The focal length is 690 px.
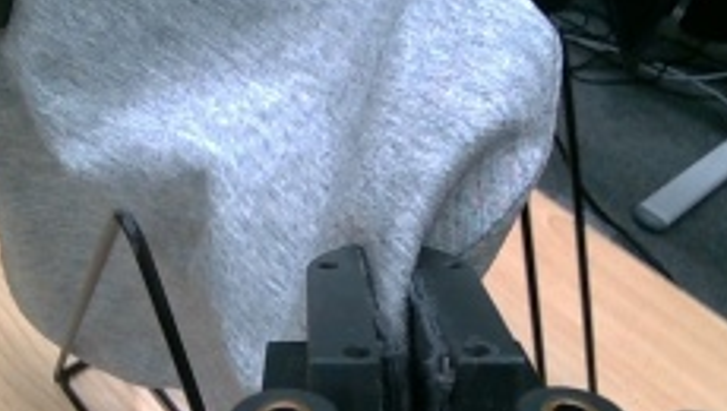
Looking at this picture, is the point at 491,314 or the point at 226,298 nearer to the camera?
the point at 491,314

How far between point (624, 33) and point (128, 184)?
174.6 cm

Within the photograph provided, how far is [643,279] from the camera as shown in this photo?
0.394 meters

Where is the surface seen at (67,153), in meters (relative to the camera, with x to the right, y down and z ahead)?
(-0.074, -0.013, 0.168)

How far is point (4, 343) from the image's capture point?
311mm

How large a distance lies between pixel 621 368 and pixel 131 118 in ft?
0.922

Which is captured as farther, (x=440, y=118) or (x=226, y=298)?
(x=226, y=298)

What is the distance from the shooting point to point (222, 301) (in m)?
0.150

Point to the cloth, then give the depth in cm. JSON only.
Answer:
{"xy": [257, 80], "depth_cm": 16.3}

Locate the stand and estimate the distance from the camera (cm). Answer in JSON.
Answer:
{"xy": [150, 282], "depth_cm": 17.4}

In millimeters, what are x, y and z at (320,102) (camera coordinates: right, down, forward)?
(-10, -22, 153)

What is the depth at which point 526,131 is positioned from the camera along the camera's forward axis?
118mm

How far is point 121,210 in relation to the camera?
170 mm

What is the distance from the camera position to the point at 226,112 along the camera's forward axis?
162mm

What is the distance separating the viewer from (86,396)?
29.8 centimetres

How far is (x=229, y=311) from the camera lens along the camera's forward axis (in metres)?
0.147

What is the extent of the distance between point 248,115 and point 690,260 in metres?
1.348

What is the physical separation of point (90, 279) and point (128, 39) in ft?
0.218

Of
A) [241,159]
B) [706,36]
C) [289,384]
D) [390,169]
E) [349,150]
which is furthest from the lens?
[706,36]
